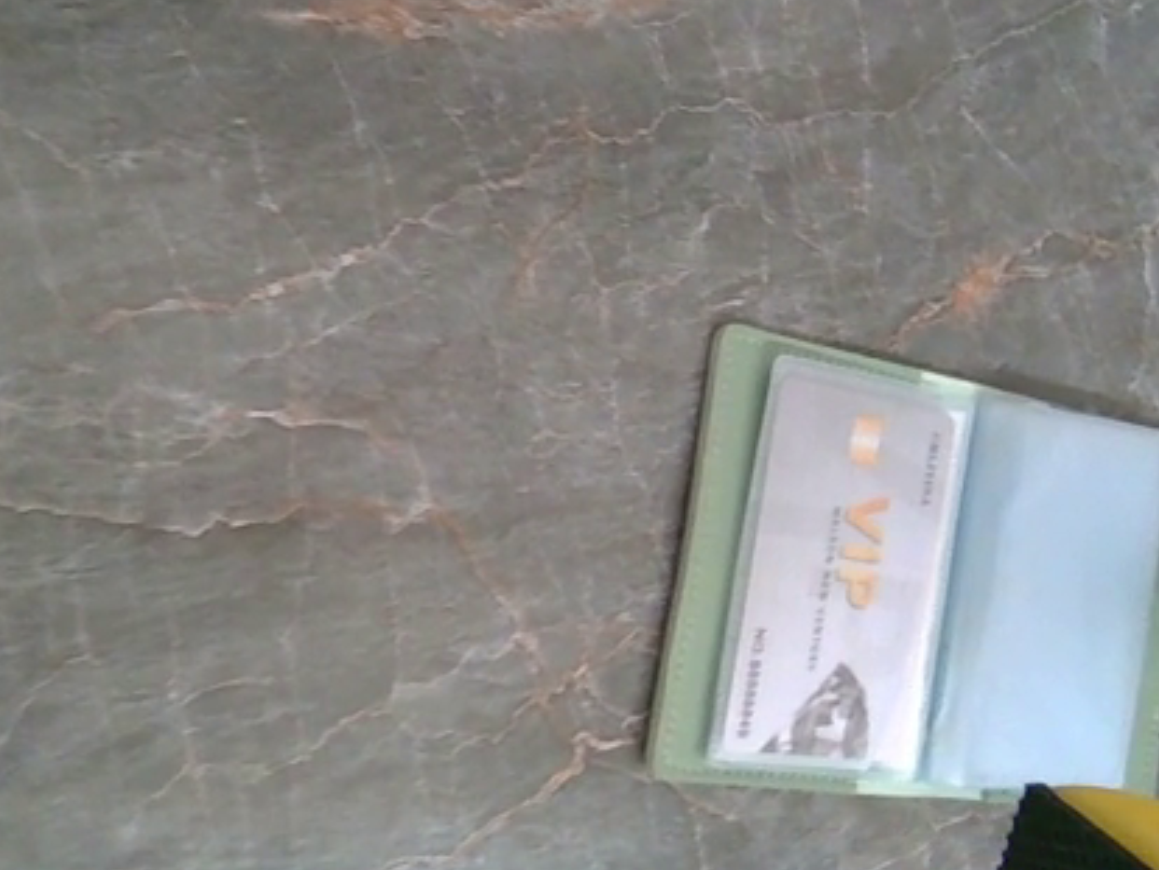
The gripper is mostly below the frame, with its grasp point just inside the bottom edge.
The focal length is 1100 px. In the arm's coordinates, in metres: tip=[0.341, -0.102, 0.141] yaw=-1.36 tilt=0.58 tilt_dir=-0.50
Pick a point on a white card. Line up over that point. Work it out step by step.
White card: pixel (844, 588)
Where the gripper would land: (210, 593)
Error right in the image ≈ 0.145 m
Error up in the image ≈ -0.010 m
Image right, in the arm's axes = (cos(yaw), sin(yaw)) = (cos(-1.36), sin(-1.36)) = (0.209, -0.978)
Image up, in the arm's axes = (-sin(yaw), cos(yaw)) = (0.978, 0.209)
Move = error right · image right + error up · image up = 0.145 · (0.209, -0.978) + (-0.010) · (0.978, 0.209) = (0.021, -0.144) m
Target = tip + move = (0.341, -0.102) + (0.021, -0.144) = (0.362, -0.246) m
Distance to move = √(0.021² + (-0.144)²) = 0.146 m
Lined up to begin with (within 0.02 m)? 0.146 ≥ 0.02, so no
